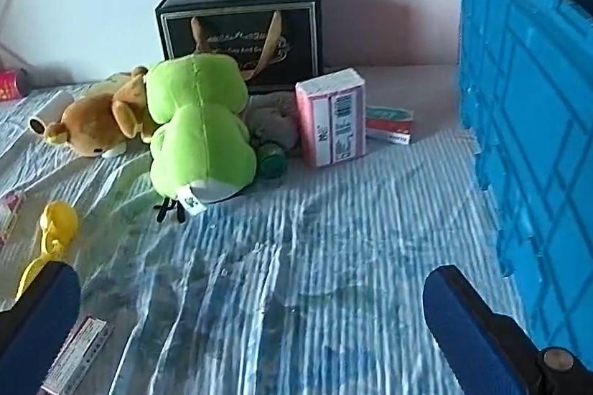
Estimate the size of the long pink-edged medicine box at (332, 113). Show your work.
Real size ≈ 12.2 cm
Edges: (328, 74), (338, 161)
Apparent size = √((338 - 328)² + (161 - 74)²) = 88 px
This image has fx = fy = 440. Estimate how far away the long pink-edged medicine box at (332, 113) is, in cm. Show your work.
Distance = focal length · real size / apparent size = 440 · 12.2 / 88 = 61.0 cm
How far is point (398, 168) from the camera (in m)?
0.592
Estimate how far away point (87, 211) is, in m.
0.589
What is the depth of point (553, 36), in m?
0.252
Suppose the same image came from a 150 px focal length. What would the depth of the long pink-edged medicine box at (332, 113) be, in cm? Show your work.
Distance = focal length · real size / apparent size = 150 · 12.2 / 88 = 20.8 cm
